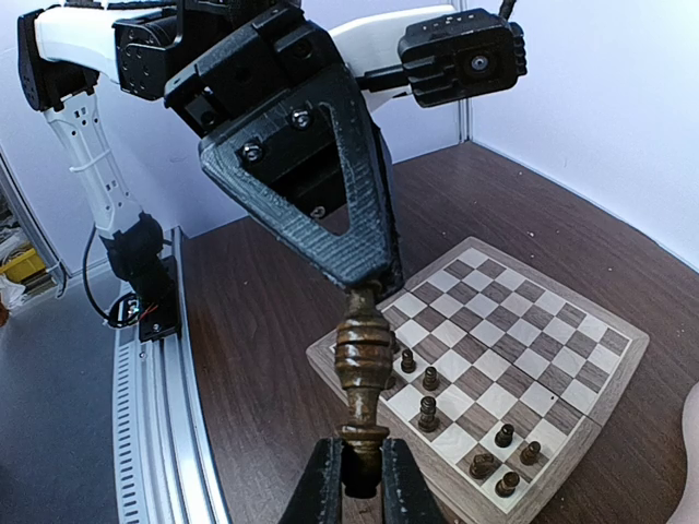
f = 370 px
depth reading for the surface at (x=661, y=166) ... 17.5 inches
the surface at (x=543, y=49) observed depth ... 22.5 inches
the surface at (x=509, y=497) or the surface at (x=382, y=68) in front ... the surface at (x=382, y=68)
